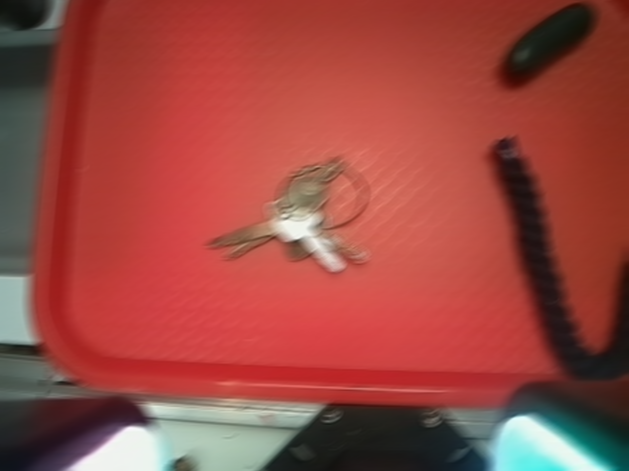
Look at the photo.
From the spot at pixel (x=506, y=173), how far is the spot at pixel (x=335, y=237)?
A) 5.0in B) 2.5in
A
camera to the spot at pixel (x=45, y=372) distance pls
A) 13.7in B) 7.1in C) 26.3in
A
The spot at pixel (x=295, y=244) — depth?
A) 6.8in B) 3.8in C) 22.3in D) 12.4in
D
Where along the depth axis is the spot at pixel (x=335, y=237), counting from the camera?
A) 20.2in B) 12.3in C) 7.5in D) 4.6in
B
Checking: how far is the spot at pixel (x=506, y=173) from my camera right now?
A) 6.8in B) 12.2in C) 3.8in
B
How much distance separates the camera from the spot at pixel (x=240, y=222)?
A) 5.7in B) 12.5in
B
